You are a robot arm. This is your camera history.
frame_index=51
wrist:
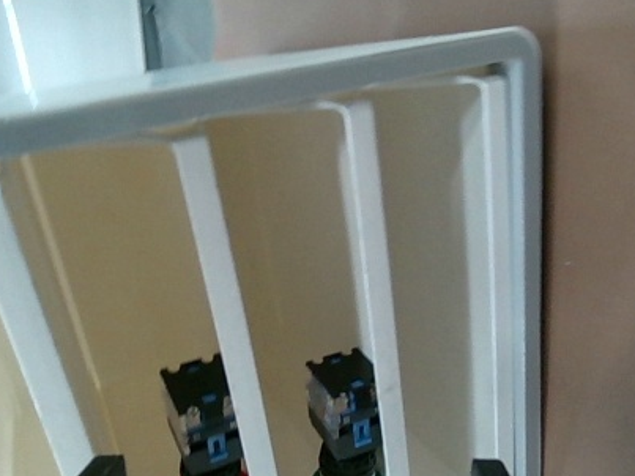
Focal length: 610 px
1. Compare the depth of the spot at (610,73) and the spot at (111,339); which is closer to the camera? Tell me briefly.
That would be the spot at (610,73).
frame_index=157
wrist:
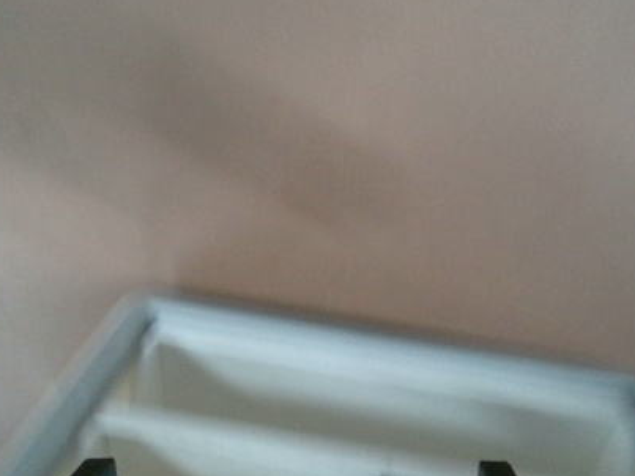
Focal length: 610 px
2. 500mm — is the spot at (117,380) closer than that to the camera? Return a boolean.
true
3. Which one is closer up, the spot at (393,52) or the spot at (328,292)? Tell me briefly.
That would be the spot at (393,52).
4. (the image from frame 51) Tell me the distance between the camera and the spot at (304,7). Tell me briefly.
Looks like 465mm.
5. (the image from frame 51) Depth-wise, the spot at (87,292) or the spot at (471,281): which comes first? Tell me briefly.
That's the spot at (471,281).
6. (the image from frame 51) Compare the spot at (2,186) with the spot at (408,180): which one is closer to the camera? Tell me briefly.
Should be the spot at (2,186).
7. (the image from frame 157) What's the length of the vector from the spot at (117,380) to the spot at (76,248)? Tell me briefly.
About 92mm, straight-line.
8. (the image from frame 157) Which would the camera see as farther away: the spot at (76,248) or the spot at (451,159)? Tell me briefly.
The farther one is the spot at (76,248).
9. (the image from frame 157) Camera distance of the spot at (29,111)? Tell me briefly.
Close to 316mm.
